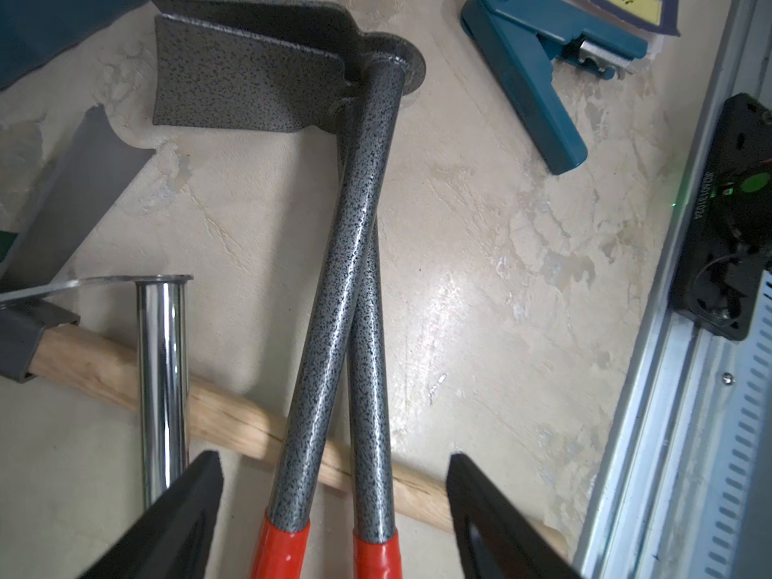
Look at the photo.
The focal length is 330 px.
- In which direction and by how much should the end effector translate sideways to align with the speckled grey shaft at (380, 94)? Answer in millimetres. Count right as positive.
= 22
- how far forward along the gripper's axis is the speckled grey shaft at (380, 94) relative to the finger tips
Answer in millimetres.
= 129
